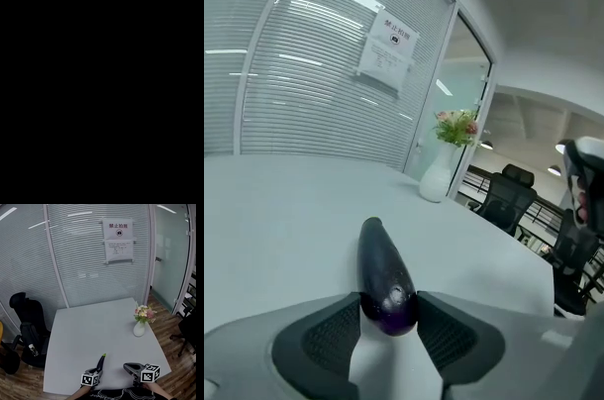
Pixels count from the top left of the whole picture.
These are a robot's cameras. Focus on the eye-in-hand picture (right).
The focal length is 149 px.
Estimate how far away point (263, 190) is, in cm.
28.4
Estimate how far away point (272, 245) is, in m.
0.17
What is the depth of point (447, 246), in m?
0.28
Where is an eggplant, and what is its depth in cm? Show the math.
Position in the image: (377, 256)
Edges: (357, 281), (408, 271)
Span in the image = sqrt((408 - 357)**2 + (281 - 271)**2) = 52 px
True span ~ 3.8 cm
Depth = focal length * true span / span in the image = 149 * 3.8 / 52 = 10.9 cm
